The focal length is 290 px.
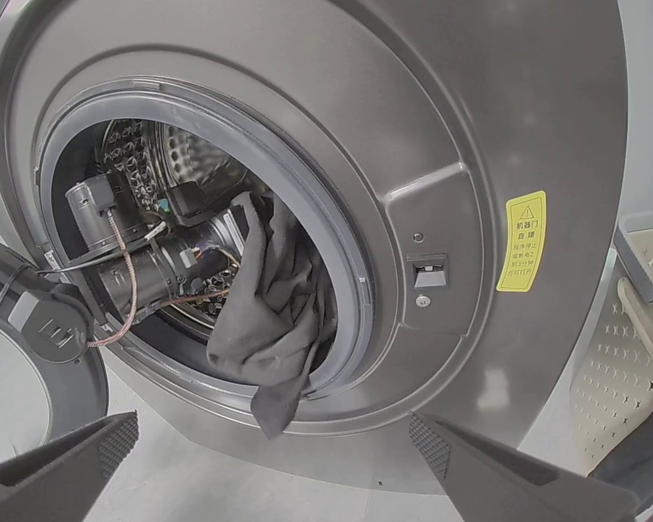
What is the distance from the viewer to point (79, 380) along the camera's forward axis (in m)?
0.28

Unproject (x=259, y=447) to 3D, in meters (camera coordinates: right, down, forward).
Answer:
(-0.097, 0.303, 0.412)

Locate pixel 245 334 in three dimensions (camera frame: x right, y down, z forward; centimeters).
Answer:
(-6.5, 6.1, 22.8)

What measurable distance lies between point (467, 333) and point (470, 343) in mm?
10

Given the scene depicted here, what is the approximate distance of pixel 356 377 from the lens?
9.16 inches

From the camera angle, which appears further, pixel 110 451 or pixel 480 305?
pixel 480 305

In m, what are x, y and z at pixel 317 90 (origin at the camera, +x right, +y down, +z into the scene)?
(-0.002, -0.073, 0.117)

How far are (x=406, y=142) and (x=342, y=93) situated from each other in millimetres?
34

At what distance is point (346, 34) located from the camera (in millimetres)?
98

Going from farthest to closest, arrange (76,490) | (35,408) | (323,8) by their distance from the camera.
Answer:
(35,408) → (323,8) → (76,490)

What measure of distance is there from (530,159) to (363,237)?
87 mm

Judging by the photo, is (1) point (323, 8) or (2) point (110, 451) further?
(1) point (323, 8)

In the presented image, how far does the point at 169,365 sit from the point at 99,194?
0.759ft

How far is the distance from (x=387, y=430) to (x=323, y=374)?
10.3 centimetres

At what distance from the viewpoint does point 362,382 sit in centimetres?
23.7

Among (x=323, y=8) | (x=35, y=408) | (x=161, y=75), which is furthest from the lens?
(x=35, y=408)

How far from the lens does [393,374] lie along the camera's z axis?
0.22 metres

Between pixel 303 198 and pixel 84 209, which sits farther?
pixel 84 209

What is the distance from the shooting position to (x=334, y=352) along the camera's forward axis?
21.9 cm

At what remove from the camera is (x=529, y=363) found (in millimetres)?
177

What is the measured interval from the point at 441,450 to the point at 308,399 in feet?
0.70

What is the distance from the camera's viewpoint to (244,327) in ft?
0.73

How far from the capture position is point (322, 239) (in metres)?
0.16
